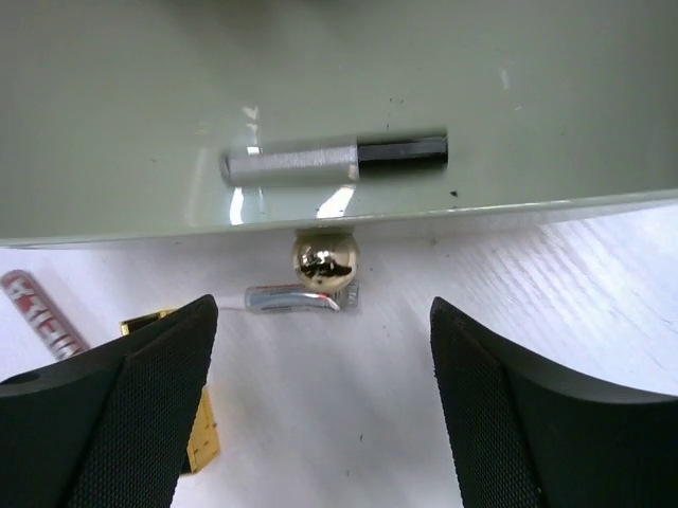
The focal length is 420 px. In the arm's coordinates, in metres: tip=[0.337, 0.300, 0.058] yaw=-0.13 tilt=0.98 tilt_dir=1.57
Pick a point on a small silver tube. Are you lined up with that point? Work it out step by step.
Small silver tube: at (301, 300)
Going straight down, the gripper lands at: (341, 304)
Offset right in the image ~ -0.019 m
Offset up in the image ~ 0.002 m
Image right, in the arm's axes = (cos(yaw), sin(yaw)) = (cos(-0.13), sin(-0.13)) = (0.992, -0.130)
Image up, in the arm's axes = (-sin(yaw), cos(yaw)) = (0.130, 0.992)
Move = offset right * image right + offset up * image up = -0.019 * (0.992, -0.130) + 0.002 * (0.130, 0.992) = (-0.019, 0.004) m
New position = tip + move = (0.337, 0.300) + (-0.019, 0.004) = (0.318, 0.304) m
Length of the move = sqrt((-0.019)**2 + 0.004**2) = 0.019 m
Lined up (within 0.02 m)? 0.019 < 0.02, so yes
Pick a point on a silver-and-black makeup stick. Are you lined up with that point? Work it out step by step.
Silver-and-black makeup stick: at (334, 161)
Going straight down, the gripper lands at: (341, 304)
Offset right in the image ~ 0.000 m
Offset up in the image ~ 0.060 m
Image right, in the arm's axes = (cos(yaw), sin(yaw)) = (cos(-0.13), sin(-0.13)) = (0.992, -0.130)
Image up, in the arm's axes = (-sin(yaw), cos(yaw)) = (0.130, 0.992)
Move = offset right * image right + offset up * image up = 0.000 * (0.992, -0.130) + 0.060 * (0.130, 0.992) = (0.008, 0.060) m
New position = tip + move = (0.337, 0.300) + (0.008, 0.060) = (0.345, 0.360) m
Length of the move = sqrt(0.008**2 + 0.060**2) = 0.061 m
Lined up (within 0.02 m)? 0.061 >= 0.02, so no
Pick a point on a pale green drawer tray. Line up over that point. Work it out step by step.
Pale green drawer tray: at (529, 94)
Going straight down, the gripper lands at: (341, 304)
Offset right in the image ~ 0.081 m
Offset up in the image ~ 0.086 m
Image right, in the arm's axes = (cos(yaw), sin(yaw)) = (cos(-0.13), sin(-0.13)) = (0.992, -0.130)
Image up, in the arm's axes = (-sin(yaw), cos(yaw)) = (0.130, 0.992)
Move = offset right * image right + offset up * image up = 0.081 * (0.992, -0.130) + 0.086 * (0.130, 0.992) = (0.092, 0.075) m
New position = tip + move = (0.337, 0.300) + (0.092, 0.075) = (0.429, 0.375) m
Length of the move = sqrt(0.092**2 + 0.075**2) = 0.119 m
Already lined up (within 0.02 m)? 0.119 >= 0.02, so no
